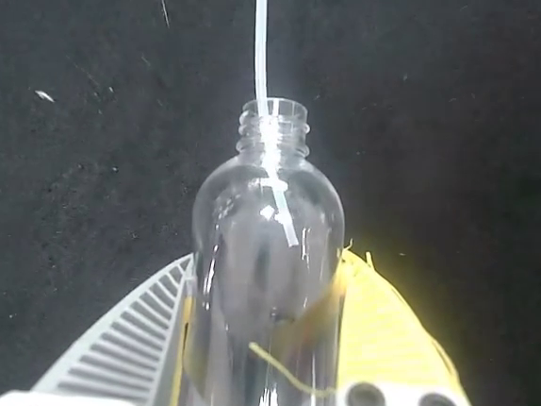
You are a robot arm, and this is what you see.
i need the depth for point column 384, row 13
Measure in centimeters. Roughly is fine. Leave out the unit. 14
what's the real distance point column 436, row 275 to point column 428, row 128
Measure in centimeters. Roughly is fine. Leave out the unit. 5
Give the depth of point column 181, row 347 relative to the camera. Measure in centimeters. Roughly is fine. Leave out the unit. 10
I need to know which of point column 24, row 295 and point column 447, row 10 is farther from the camera. point column 24, row 295
Depth of point column 433, row 232 from the viewer? Measure in centimeters. Roughly is fine. Leave out the unit. 15
i need the depth for point column 428, row 128
Measure in centimeters. Roughly is fine. Leave out the unit. 15
I'd like the distance from the camera to point column 436, row 275. Measure in centimeters. Roughly is fine. Leave out the unit. 15
